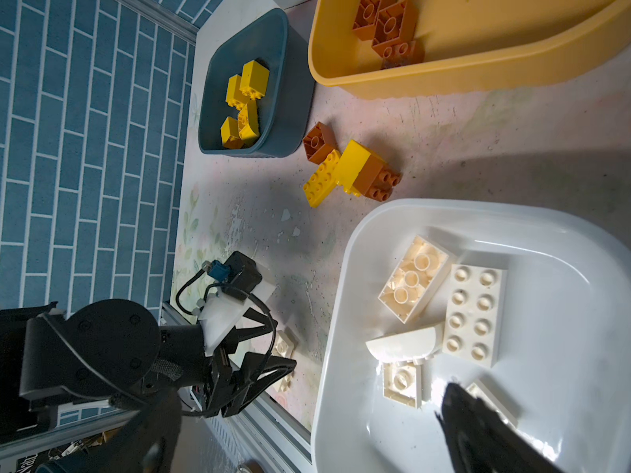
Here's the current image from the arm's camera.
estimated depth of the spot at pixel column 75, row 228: 63 centimetres
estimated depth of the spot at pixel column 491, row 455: 7 centimetres
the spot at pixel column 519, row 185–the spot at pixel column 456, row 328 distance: 11 centimetres
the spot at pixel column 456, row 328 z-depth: 19 centimetres
